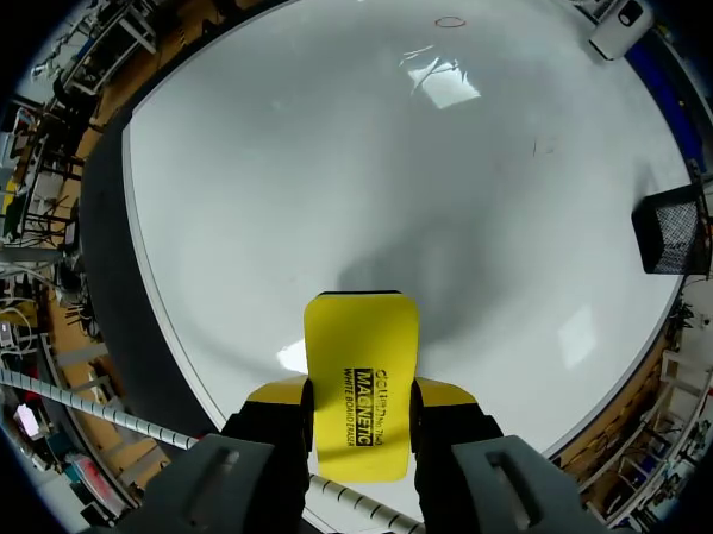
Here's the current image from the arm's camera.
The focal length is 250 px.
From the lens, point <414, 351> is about 3.7 in away.
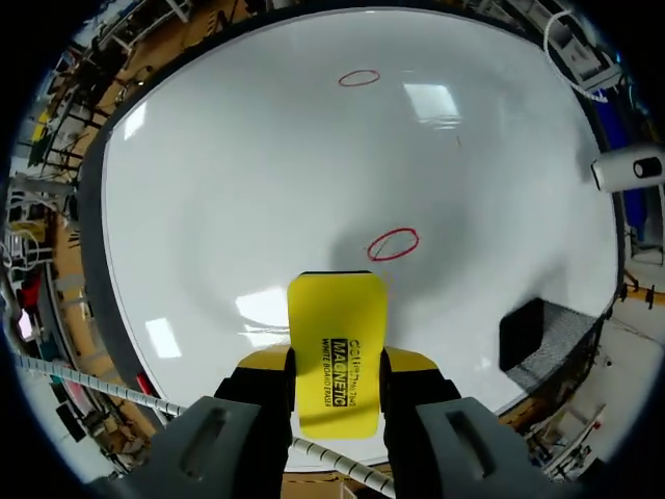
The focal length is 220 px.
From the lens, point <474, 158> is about 6.3 in away.
